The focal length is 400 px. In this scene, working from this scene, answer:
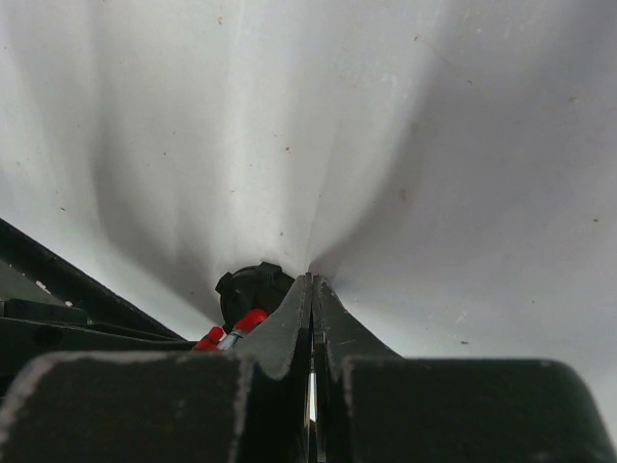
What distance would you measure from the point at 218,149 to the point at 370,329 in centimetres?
8.7

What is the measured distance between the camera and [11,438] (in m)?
0.030

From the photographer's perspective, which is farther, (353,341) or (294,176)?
(294,176)

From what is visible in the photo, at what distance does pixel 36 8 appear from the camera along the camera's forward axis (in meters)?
0.156

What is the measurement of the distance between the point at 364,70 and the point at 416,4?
0.064 feet

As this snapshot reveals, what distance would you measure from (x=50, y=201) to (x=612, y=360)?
0.850ft

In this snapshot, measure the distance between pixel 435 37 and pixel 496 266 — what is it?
0.210 feet

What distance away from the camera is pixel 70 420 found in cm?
3.1

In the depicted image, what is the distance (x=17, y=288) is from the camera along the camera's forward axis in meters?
0.299

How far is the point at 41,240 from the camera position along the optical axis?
0.249m

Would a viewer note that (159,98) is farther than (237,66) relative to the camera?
Yes

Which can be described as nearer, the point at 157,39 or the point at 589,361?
the point at 589,361

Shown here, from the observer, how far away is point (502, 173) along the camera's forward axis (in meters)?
0.101

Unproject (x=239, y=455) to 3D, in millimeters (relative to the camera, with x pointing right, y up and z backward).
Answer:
(-6, -18, -32)

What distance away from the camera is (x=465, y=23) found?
91mm

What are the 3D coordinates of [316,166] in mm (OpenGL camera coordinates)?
(3, 21, -128)

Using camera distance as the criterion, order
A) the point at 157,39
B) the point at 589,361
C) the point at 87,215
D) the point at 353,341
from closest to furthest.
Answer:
the point at 353,341 < the point at 589,361 < the point at 157,39 < the point at 87,215

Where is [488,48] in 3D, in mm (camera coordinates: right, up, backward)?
(41, 42, -91)

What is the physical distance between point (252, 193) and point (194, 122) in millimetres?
32

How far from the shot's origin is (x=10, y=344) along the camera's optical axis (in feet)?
0.449

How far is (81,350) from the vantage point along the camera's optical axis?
0.496ft

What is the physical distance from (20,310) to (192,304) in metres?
0.072

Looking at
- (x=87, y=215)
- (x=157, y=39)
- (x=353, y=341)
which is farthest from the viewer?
(x=87, y=215)
